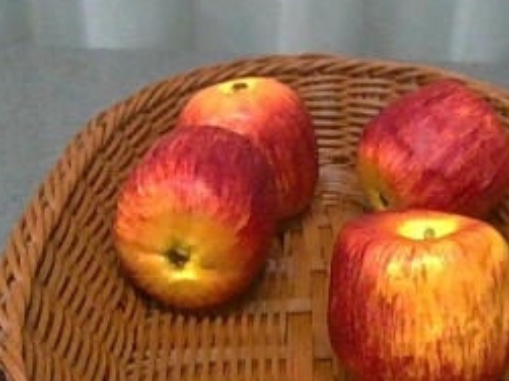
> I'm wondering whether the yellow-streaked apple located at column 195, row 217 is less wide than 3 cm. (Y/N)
N.
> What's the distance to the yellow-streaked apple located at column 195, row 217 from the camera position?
Approx. 31.0 cm.
